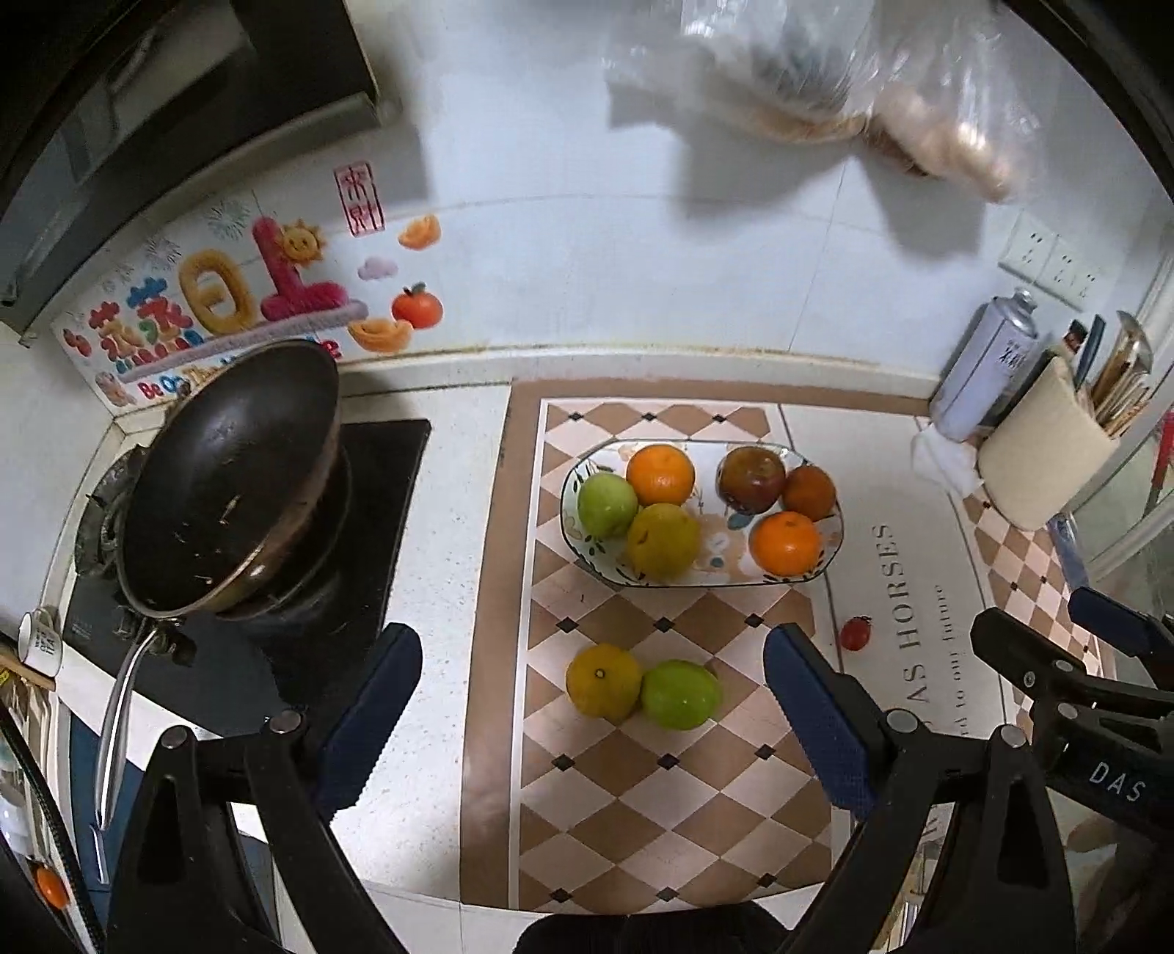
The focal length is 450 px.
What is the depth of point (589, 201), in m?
0.358
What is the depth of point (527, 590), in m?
0.400
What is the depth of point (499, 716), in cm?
33.8
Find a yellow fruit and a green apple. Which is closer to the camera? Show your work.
Yellow fruit: pixel (605, 677), depth ≈ 30.4 cm
Green apple: pixel (609, 505), depth ≈ 38.4 cm
Depths: 30.4 < 38.4
Answer: yellow fruit
